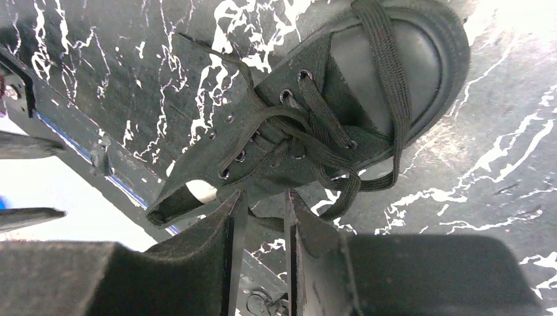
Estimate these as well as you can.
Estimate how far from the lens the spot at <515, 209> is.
7.1 in
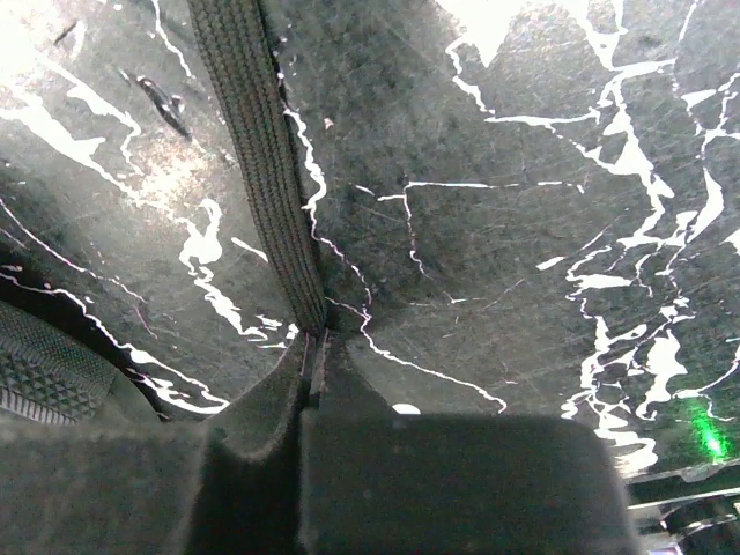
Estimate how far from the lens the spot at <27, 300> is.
5.4 in
